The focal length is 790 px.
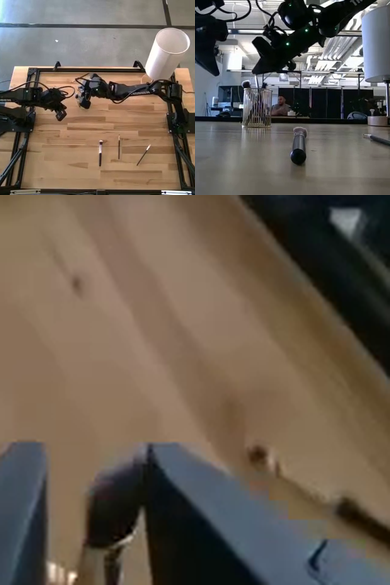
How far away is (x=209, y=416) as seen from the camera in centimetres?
32.6

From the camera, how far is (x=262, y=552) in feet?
0.253

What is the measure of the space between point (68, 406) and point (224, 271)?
11.7 centimetres

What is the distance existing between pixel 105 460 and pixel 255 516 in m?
0.217

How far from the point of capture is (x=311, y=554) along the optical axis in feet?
0.254

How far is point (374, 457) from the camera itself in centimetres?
33.4

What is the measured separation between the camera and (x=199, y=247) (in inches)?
15.46

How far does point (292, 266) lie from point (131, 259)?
0.260 feet

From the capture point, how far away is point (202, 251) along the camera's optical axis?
0.392 m

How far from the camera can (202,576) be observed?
0.278ft

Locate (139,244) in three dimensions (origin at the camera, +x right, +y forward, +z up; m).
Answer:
(-0.028, 0.383, 0.070)

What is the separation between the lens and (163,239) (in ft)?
1.280

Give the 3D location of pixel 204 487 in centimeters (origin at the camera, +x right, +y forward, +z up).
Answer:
(0.1, 9.2, -1.1)

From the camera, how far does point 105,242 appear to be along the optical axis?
378 mm

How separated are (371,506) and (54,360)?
13.3 centimetres

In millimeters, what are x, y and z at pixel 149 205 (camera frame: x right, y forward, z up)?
(-24, 405, 94)

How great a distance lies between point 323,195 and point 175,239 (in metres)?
0.074
